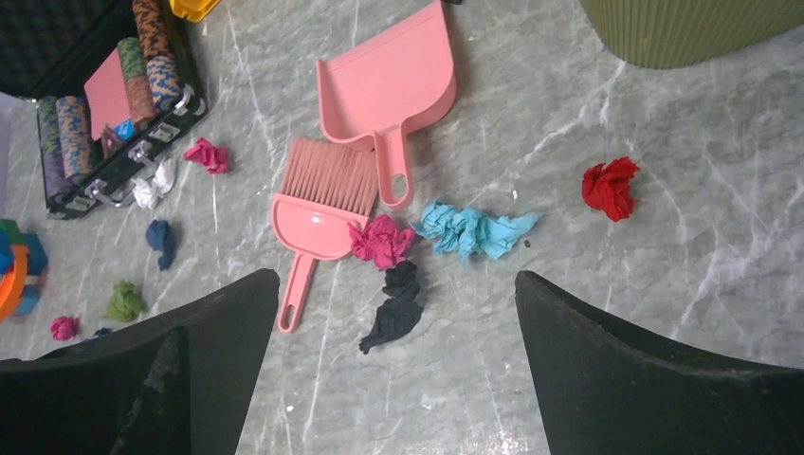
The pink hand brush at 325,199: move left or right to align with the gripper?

right

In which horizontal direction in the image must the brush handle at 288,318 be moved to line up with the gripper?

right

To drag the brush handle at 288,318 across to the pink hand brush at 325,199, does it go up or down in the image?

up

